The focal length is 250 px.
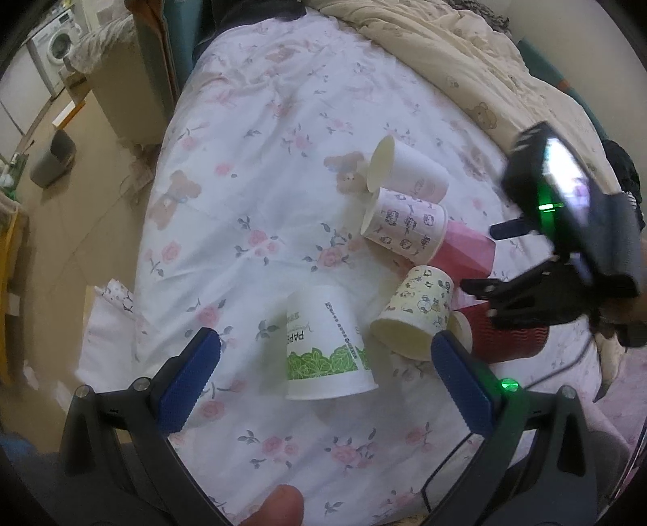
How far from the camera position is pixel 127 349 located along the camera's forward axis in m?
0.429

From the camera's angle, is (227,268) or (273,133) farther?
(273,133)

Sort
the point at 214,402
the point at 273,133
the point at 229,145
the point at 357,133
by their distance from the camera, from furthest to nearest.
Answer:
the point at 357,133 → the point at 273,133 → the point at 229,145 → the point at 214,402

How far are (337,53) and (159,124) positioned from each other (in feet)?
1.905

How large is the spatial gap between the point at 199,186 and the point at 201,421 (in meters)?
0.220

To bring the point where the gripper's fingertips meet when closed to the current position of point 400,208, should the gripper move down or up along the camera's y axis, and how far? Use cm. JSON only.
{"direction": "up", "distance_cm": 8.2}

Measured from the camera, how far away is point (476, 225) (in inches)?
12.32

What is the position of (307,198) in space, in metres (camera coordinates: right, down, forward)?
(-0.019, -0.066, 0.264)

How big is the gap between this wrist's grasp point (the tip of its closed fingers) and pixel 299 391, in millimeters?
61

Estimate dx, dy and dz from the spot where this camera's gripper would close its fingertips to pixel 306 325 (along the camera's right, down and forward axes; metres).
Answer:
(-0.013, 0.012, 0.042)

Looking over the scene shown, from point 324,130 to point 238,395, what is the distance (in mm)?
318

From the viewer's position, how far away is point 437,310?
0.634 feet

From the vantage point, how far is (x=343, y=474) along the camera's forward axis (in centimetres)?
17.4

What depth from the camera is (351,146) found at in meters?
0.301

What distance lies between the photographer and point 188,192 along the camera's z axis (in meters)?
0.218

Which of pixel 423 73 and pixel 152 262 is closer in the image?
pixel 152 262

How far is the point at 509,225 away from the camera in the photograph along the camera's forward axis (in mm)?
205

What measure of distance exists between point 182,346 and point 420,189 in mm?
278

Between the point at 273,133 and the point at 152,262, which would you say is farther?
the point at 273,133

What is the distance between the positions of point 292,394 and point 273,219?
0.166 m

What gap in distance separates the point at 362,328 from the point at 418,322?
66mm

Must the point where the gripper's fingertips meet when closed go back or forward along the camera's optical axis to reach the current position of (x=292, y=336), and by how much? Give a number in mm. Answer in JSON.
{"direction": "forward", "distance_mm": 47}

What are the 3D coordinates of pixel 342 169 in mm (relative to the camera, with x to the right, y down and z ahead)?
(21, -109, 286)

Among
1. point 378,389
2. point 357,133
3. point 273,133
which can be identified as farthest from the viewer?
point 357,133

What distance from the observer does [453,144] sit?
358 millimetres

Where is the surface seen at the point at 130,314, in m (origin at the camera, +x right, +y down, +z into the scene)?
(-0.457, 0.129, 0.443)

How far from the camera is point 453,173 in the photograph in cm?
33.6
